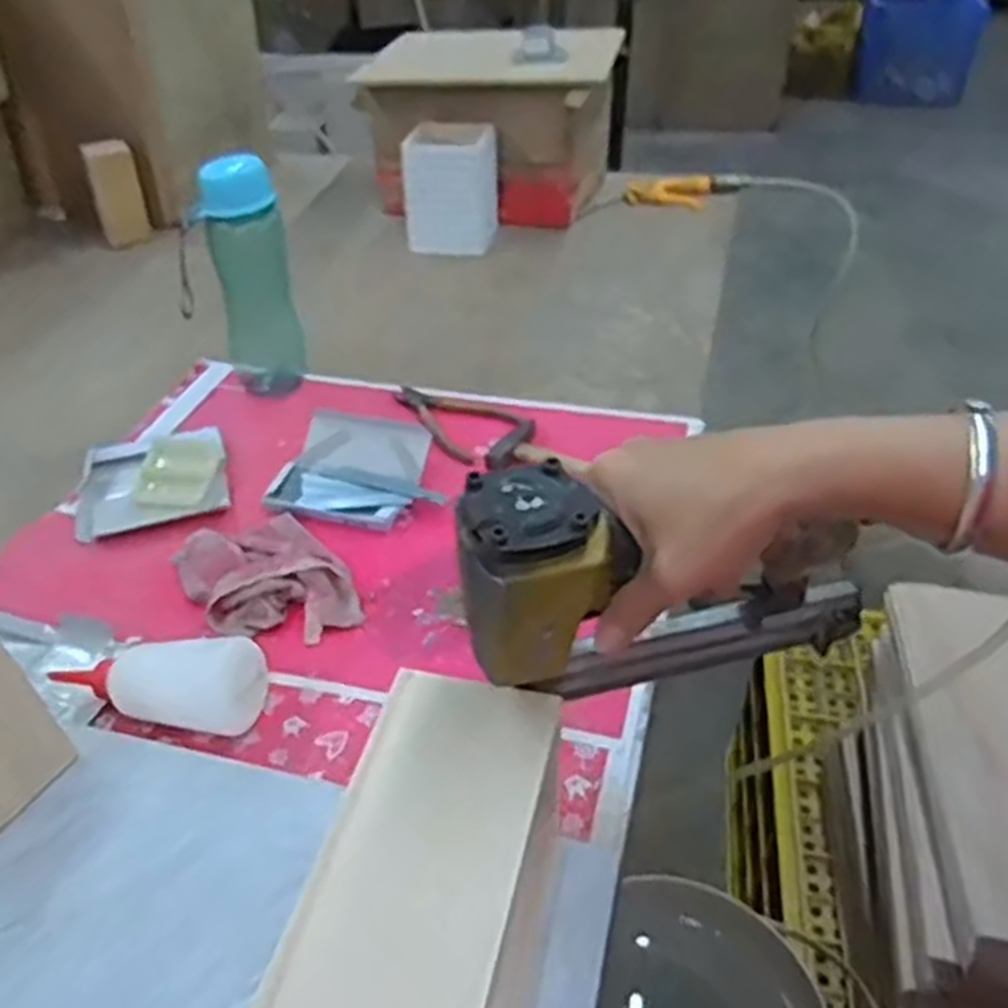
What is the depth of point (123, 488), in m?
0.855
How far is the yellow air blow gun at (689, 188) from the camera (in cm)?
141.7
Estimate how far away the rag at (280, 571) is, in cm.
75.2
